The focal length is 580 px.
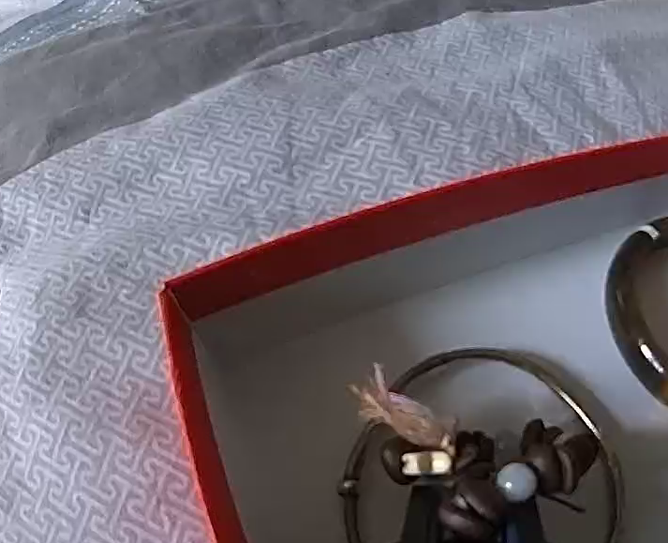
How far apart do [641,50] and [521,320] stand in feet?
0.565

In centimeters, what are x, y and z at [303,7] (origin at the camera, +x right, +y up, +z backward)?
(-2.2, 13.8, -28.1)

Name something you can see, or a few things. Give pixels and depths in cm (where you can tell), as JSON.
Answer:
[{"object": "red box", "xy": [481, 188], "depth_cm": 14.0}, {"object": "brown amber bangle", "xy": [630, 339]}, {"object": "thin silver bangle", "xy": [528, 364]}, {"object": "dark beaded bracelet", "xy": [481, 460]}]

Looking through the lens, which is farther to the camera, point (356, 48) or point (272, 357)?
point (356, 48)

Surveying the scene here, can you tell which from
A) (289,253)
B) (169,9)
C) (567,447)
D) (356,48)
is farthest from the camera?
(169,9)

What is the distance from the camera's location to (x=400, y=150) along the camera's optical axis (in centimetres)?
19.6

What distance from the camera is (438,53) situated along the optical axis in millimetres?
234

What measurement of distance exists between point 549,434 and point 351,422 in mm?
48

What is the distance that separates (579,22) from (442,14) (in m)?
0.068

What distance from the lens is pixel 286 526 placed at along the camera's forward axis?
0.407 ft

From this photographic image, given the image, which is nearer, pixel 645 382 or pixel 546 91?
pixel 645 382

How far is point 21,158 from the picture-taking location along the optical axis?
0.775 feet

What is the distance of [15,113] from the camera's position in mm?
267

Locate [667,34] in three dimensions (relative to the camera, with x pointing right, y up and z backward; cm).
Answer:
(16.3, 13.1, -24.5)

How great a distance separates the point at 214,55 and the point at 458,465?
0.223 meters

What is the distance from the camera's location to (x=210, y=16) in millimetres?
291

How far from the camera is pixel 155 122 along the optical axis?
228 mm

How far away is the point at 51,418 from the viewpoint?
0.151 metres
